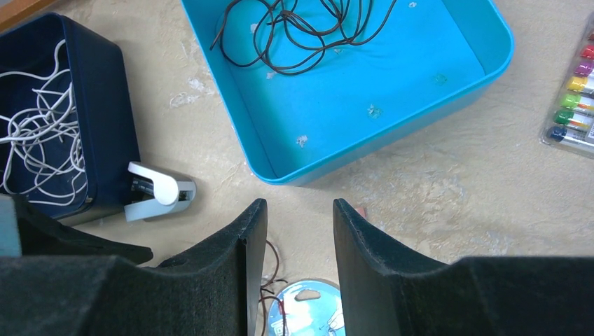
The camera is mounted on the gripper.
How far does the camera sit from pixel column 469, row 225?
About 22.7 centimeters
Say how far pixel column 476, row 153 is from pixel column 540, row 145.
About 4.3 centimeters
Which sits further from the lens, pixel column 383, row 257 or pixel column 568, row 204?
Pixel column 568, row 204
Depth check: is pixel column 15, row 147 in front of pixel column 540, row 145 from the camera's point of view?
Nope
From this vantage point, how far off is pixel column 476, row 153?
About 22.9 centimeters
